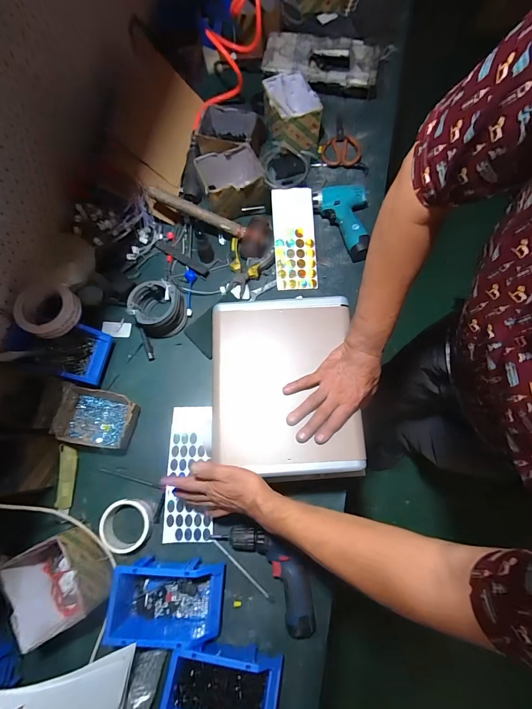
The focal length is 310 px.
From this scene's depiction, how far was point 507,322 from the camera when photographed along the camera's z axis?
0.882 ft

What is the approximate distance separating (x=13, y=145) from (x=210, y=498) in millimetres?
727

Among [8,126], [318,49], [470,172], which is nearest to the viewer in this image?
[470,172]

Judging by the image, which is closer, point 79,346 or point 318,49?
point 79,346

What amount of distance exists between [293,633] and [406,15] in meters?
1.77

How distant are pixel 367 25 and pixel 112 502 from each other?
156.7cm

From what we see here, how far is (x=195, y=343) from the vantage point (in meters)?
0.72

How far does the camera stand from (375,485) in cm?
122.9

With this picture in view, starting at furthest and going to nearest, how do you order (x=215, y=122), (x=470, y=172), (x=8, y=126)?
(x=215, y=122), (x=8, y=126), (x=470, y=172)

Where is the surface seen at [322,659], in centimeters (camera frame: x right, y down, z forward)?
(10.5, 58.3, 53.4)

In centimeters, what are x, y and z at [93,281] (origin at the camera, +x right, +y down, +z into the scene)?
(-37.9, -15.1, 70.6)

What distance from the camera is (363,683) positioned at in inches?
44.50

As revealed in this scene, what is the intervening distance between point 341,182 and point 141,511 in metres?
0.92

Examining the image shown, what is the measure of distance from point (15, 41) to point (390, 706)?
219.1 cm

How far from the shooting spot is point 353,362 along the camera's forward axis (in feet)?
1.65

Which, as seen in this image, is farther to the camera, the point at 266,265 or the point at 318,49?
the point at 318,49

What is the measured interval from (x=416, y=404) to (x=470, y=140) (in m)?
0.81

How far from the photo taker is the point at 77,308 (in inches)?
24.99

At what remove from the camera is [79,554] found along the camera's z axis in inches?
20.43

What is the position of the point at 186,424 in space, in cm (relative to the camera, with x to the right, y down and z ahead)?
(-17.0, 15.7, 65.4)

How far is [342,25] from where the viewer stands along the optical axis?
107.4 cm

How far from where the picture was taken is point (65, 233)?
2.417 feet
